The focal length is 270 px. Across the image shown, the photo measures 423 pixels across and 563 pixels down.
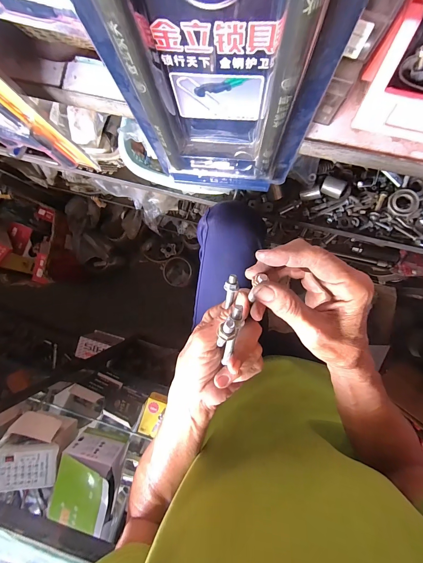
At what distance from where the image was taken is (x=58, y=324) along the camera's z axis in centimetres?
124.7

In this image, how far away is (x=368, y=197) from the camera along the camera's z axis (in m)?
0.48

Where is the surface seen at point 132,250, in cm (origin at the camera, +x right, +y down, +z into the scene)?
(-36.7, -14.2, 124.8)

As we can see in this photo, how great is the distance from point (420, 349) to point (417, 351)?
14 millimetres

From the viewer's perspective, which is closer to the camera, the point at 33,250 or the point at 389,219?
the point at 389,219

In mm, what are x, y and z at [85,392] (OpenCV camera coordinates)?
(-360, 317, 769)

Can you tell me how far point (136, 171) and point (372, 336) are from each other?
3.719ft

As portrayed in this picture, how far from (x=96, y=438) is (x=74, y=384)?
23.0cm

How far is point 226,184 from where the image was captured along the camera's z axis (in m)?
0.30

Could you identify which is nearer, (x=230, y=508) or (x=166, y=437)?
(x=230, y=508)

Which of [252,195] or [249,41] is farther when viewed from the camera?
[252,195]

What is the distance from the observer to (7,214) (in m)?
1.05

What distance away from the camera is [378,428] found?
283 mm

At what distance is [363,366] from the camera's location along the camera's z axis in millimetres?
234

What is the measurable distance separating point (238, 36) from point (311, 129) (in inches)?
4.68

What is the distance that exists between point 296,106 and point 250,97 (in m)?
0.03

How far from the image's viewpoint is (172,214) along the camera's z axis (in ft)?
2.49

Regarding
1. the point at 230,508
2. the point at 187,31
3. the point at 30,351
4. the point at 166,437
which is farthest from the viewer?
the point at 30,351

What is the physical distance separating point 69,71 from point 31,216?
1.06 meters

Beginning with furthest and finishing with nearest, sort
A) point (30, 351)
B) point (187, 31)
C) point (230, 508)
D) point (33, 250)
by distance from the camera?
point (30, 351), point (33, 250), point (230, 508), point (187, 31)

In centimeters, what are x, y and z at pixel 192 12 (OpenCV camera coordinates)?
(-0.9, -13.2, 13.3)

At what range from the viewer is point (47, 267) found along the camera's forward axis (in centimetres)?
97.2

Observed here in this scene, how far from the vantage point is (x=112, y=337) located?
113.7cm
